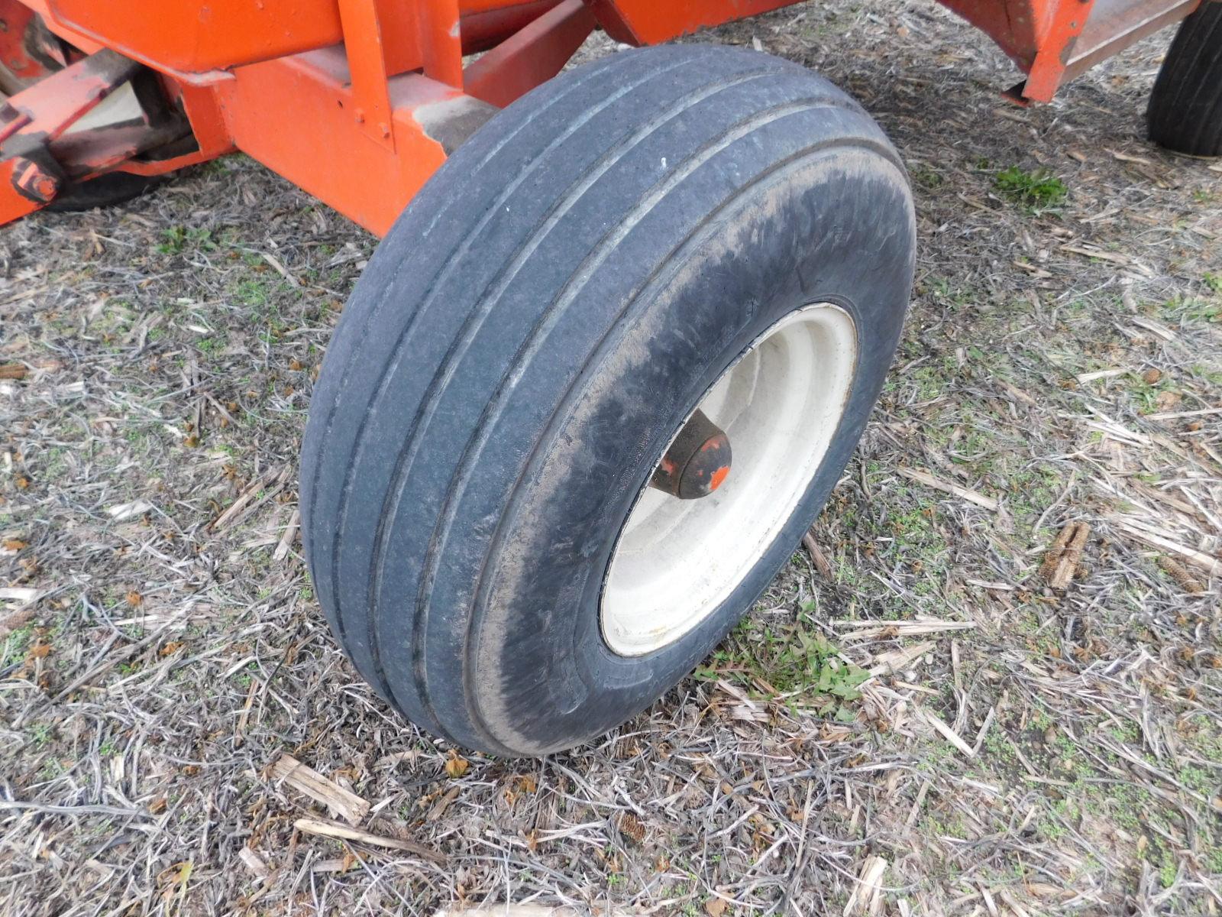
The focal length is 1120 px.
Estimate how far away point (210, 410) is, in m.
1.616
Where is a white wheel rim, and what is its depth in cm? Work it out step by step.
Pixel: (751, 494)
Edge pixels: (620, 653), (845, 313)
Span in pixels = sqrt((845 - 620)**2 + (653 - 313)**2) = 408 px
Real span ~ 46.7 cm
Distance from the camera = focal length * real span / span in pixels = 1120 * 46.7 / 408 = 128.2 cm
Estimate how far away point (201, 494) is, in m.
1.499
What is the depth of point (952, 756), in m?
1.259
